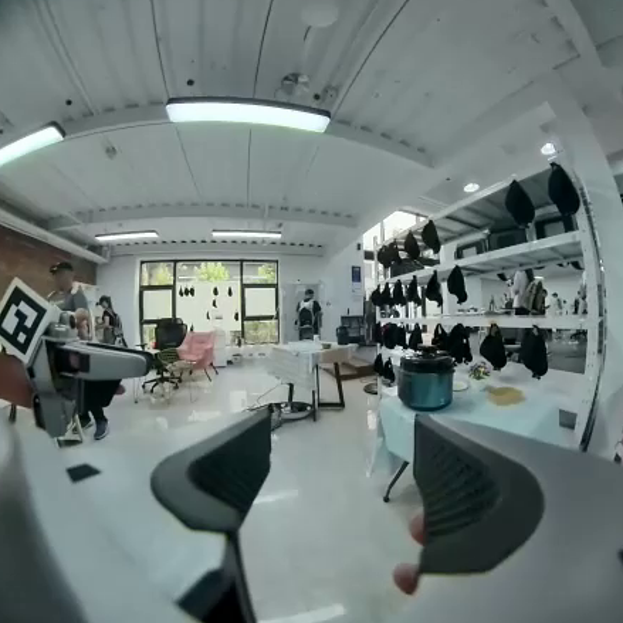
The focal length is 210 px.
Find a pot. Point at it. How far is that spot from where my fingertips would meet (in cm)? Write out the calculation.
Where the fingertips would meet: pixel (326, 414), depth: about 10.7 cm
Pot: pixel (426, 373), depth: about 86.1 cm
Ahead = object depth - fingertip depth = 86.1 - 10.7 = 75.4 cm
Right of the fingertips: about 37.5 cm
Down from the fingertips: about 20.5 cm
Distance = sqrt(ahead^2 + right^2 + down^2) = sqrt(75.4^2 + 37.5^2 + 20.5^2) = 86.7 cm
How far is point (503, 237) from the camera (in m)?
1.220
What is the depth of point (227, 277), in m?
4.933
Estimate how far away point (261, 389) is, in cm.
309.1
